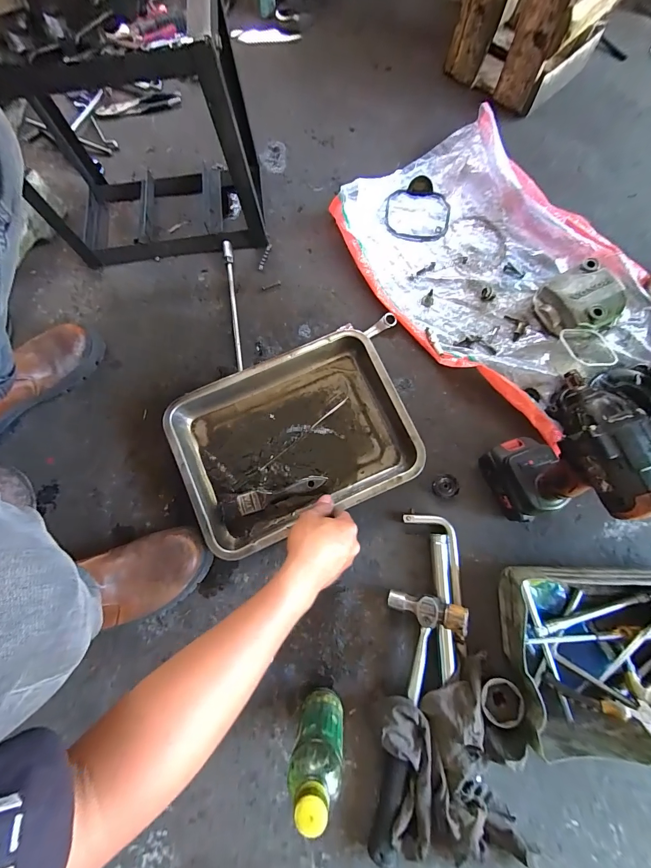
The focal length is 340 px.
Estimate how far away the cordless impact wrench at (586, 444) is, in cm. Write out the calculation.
Edges: (479, 459), (650, 458)
Physical span across the line of sight ≈ 21.7 cm
Apparent span = sqrt((650 - 479)^2 + (459 - 458)^2) = 171 px
Depth = focal length * physical span / apparent span = 340 * 21.7 / 171 = 43.1 cm
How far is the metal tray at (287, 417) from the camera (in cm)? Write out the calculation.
Edges: (185, 489), (400, 397)
Physical span across the line of sight ≈ 37.3 cm
Apparent span = sqrt((400 - 185)^2 + (489 - 397)^2) = 234 px
Depth = focal length * physical span / apparent span = 340 * 37.3 / 234 = 54.2 cm
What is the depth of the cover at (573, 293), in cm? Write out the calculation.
Edges: (540, 324), (621, 282)
Physical span across the line of sight ≈ 15.7 cm
Apparent span = sqrt((621 - 540)^2 + (324 - 282)^2) = 91 px
Depth = focal length * physical span / apparent span = 340 * 15.7 / 91 = 58.7 cm
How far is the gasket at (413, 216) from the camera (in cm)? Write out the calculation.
Edges: (384, 216), (449, 216)
Physical span across the line of sight ≈ 13.0 cm
Apparent span = 449 - 384 = 65 px
Depth = focal length * physical span / apparent span = 340 * 13.0 / 65 = 68.0 cm
